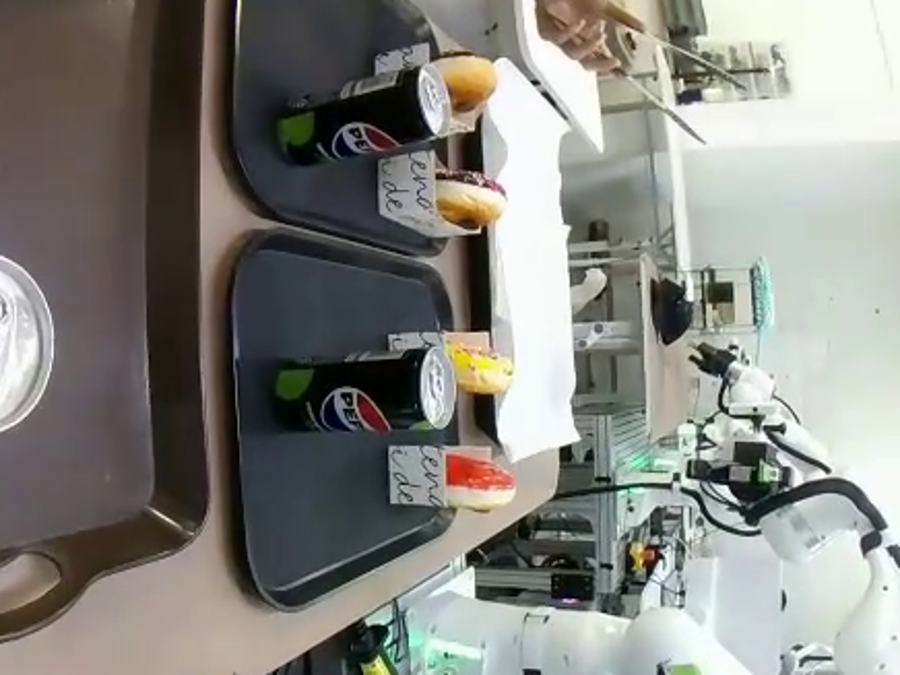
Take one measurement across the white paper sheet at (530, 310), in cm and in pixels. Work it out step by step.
Actual span ≈ 45.8 cm
Opposite edges: (522, 76), (535, 452)
Span in pixels = √((535 - 522)² + (452 - 76)²) = 376 px
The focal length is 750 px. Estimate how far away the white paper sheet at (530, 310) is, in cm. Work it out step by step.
Distance = focal length × actual span / span in pixels = 750 × 45.8 / 376 = 91.4 cm
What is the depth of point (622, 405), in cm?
258.5
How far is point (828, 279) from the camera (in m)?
4.366
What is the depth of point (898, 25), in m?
3.370
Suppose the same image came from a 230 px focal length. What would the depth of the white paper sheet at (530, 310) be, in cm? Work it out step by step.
Distance = focal length × actual span / span in pixels = 230 × 45.8 / 376 = 28.0 cm
